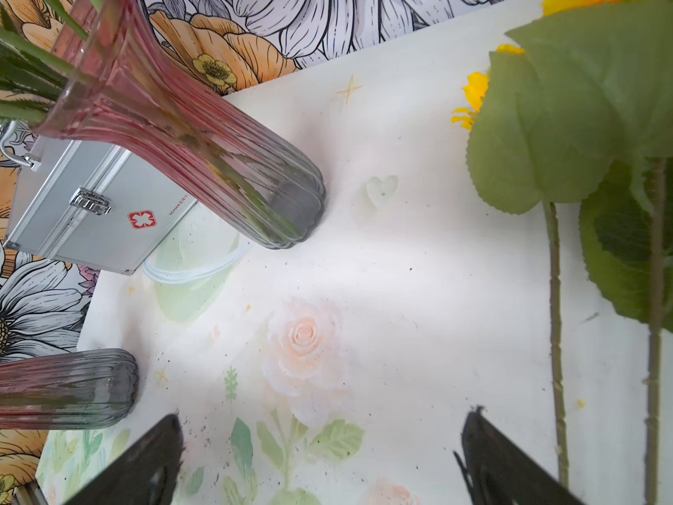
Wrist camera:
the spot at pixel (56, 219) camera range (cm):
35.7
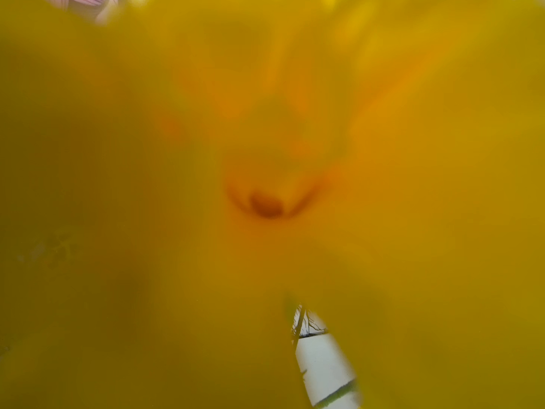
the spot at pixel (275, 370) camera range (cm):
7.2
